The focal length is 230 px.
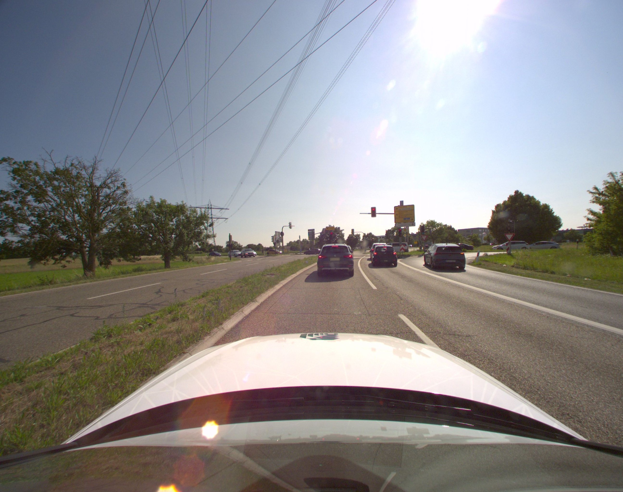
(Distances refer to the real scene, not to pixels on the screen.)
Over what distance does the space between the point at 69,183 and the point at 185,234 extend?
7.28 m

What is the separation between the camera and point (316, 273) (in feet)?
42.3

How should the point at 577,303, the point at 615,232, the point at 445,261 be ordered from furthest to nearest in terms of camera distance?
the point at 615,232, the point at 445,261, the point at 577,303

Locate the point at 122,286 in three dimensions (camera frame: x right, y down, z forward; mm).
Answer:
(-7735, 1662, 9341)

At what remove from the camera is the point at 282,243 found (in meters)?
43.3

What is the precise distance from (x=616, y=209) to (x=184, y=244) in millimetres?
33317

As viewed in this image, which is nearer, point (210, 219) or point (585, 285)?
point (585, 285)

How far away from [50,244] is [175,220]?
22.0 ft

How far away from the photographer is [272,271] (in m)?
12.5

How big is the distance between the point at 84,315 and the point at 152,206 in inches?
559

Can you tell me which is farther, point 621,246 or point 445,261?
point 621,246

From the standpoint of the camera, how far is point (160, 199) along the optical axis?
19335 mm

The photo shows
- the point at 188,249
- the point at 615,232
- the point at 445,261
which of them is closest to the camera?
the point at 445,261

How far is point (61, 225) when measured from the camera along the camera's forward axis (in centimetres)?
1267

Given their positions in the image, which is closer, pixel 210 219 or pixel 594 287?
pixel 594 287

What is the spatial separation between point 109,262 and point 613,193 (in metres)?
34.6

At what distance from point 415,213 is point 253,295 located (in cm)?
2809

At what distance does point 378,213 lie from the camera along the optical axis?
31549mm

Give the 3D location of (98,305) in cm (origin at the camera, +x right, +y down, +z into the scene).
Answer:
(-594, 164, 638)

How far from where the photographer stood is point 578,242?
889 inches

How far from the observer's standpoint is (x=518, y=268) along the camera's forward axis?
45.1 feet

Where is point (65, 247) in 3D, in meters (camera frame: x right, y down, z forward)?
(-13.81, 0.18, 12.84)

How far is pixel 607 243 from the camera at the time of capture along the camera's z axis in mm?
16629
